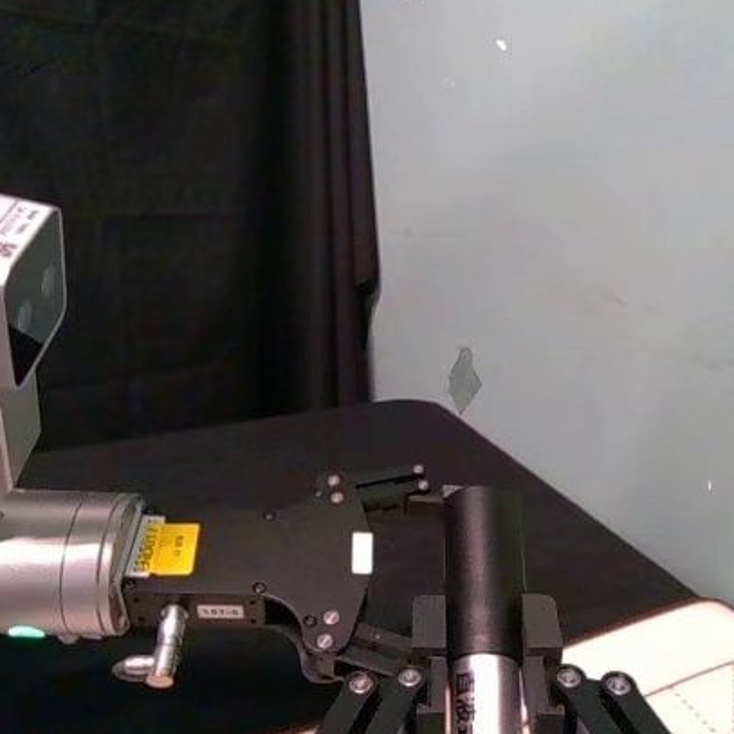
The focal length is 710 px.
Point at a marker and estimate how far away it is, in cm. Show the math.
Location: (484, 617)
Edges: (448, 623), (522, 623)
Size in pixels = 522 - 448 = 74 px
Actual size ≈ 1.7 cm
Depth = focal length · actual size / size in pixels = 710 · 1.7 / 74 = 16.3 cm
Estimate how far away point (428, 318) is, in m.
0.84
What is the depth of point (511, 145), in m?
0.65
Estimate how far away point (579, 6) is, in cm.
54.1
